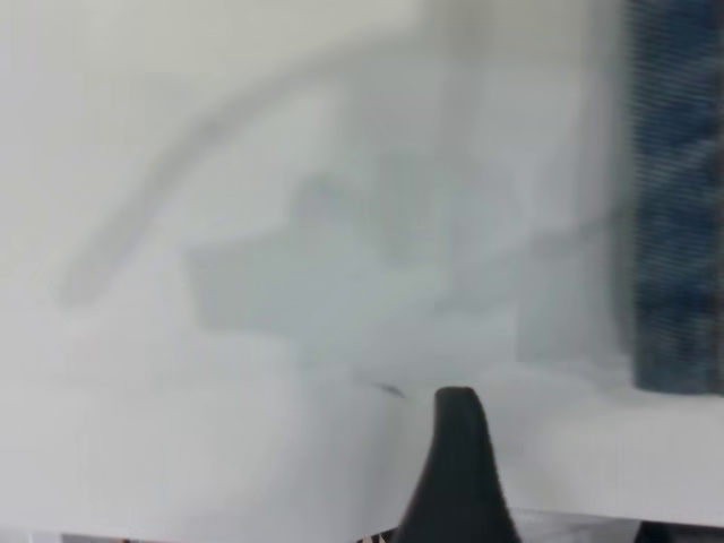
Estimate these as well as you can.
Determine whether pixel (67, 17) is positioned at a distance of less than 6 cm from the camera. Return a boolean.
false
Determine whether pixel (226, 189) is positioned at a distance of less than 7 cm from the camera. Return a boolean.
false
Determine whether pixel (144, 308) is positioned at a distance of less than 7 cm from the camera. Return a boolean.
false
